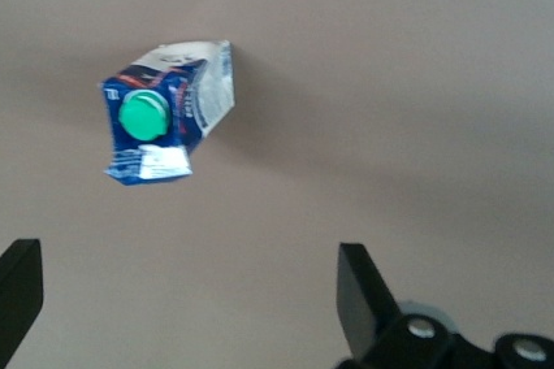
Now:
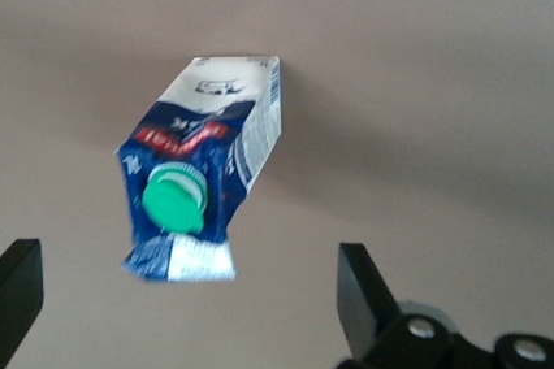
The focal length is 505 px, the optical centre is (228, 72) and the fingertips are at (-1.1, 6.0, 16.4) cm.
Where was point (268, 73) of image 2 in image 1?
[219, 49]
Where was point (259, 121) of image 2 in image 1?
[213, 87]
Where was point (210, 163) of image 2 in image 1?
[169, 89]
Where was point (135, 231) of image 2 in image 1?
[115, 143]
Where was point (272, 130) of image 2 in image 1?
[225, 99]
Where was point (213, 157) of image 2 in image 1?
[172, 83]
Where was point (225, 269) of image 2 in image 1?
[186, 169]
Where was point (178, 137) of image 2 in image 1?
[147, 81]
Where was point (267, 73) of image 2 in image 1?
[218, 48]
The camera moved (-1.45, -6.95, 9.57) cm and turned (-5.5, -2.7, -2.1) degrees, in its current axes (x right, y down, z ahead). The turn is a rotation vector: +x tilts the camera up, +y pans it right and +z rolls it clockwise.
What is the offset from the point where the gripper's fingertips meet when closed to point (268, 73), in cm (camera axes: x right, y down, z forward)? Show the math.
In image 1: (219, 49)
Lens distortion: small
Without the rotation = (219, 49) rotated by (5.5, 2.7, 2.1) degrees = (245, 0)
Disparity in y = 0 - 73 = -73 px
Pixels from centre = 0 - 72 = -72 px
Depth = (focal length * move down - pixels from centre * move ahead) / disparity = (505 * (-6.95) - (-72) * 9.57) / (-73) = (-3509.75 - (-689.04)) / (-73) = -2820.71 / (-73) = 38.6 cm
Right of the camera = (x - centre x) * depth / focal length = (268 - 228) * 38.6 / 505 = 3.1 cm
Down from the camera = (y - centre y) * depth / focal length = (73 - 72) * 38.6 / 505 = 0.1 cm
Offset = (right, down, depth) - fingertips = (3.1, 0.1, 38.6) - (-1.1, 6.0, 16.4) = (4.2, -5.9, 22.2) cm
If I closed now, would that point be between the fingertips? no
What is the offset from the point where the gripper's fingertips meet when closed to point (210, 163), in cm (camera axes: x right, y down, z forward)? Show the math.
In image 1: (169, 89)
Lens distortion: small
Without the rotation = (169, 89) rotated by (5.5, 2.7, 2.1) degrees = (193, 39)
Disparity in y = 39 - 163 = -124 px
Pixels from centre = 39 - 72 = -33 px
Depth = (focal length * move down - pixels from centre * move ahead) / disparity = (505 * (-6.95) - (-33) * 9.57) / (-124) = (-3509.75 - (-315.81)) / (-124) = -3193.94 / (-124) = 25.8 cm
Right of the camera = (x - centre x) * depth / focal length = (210 - 228) * 25.8 / 505 = -0.9 cm
Down from the camera = (y - centre y) * depth / focal length = (163 - 72) * 25.8 / 505 = 4.6 cm
Offset = (right, down, depth) - fingertips = (-0.9, 4.6, 25.8) - (-1.1, 6.0, 16.4) = (0.2, -1.4, 9.4) cm
If I closed now, would that point be between the fingertips? no
